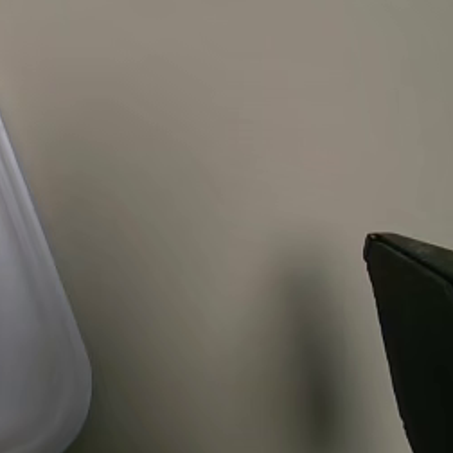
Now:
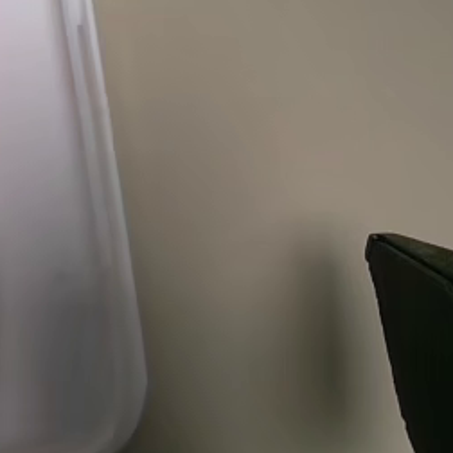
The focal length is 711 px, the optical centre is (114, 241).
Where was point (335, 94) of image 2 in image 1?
out of view
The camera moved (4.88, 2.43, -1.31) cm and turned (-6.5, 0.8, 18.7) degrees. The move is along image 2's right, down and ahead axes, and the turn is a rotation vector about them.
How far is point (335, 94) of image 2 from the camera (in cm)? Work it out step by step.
Same point in image 1: out of view, so can't triangulate
Estimated depth: about 15.3 cm
